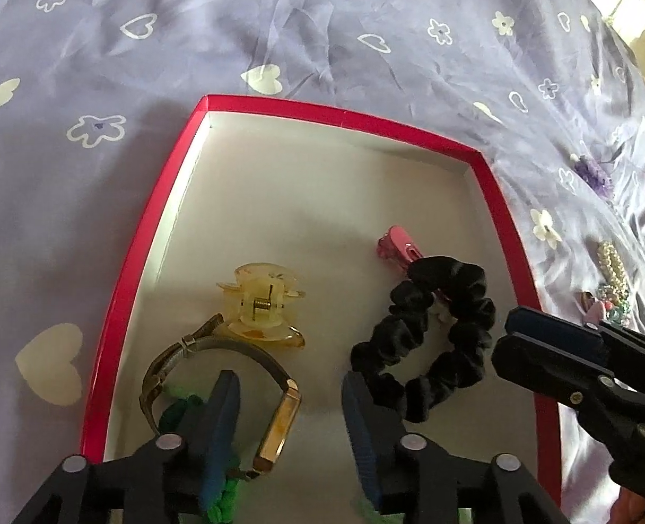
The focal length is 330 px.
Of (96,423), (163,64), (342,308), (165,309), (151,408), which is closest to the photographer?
(96,423)

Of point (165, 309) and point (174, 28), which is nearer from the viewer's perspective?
point (165, 309)

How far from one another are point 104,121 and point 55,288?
0.12 m

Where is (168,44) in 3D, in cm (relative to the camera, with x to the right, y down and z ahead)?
(-13.0, -20.3, 22.5)

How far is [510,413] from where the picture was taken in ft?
0.47

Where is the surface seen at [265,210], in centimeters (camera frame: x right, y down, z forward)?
(-3.1, -2.9, 18.0)

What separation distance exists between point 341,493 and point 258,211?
14.8 cm

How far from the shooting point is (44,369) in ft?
0.32

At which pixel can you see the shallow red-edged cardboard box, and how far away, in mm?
(114,331), 107 mm

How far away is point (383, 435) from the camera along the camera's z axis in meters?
0.08

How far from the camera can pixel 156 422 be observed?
10.7cm

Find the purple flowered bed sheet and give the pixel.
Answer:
(14, 160)

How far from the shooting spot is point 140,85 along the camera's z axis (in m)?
0.20

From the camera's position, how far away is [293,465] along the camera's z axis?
0.11 m

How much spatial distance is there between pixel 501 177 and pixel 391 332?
22.2cm

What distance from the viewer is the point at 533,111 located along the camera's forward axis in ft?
1.27

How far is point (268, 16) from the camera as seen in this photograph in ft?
0.88

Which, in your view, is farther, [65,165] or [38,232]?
[65,165]

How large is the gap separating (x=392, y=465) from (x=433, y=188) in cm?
19.4
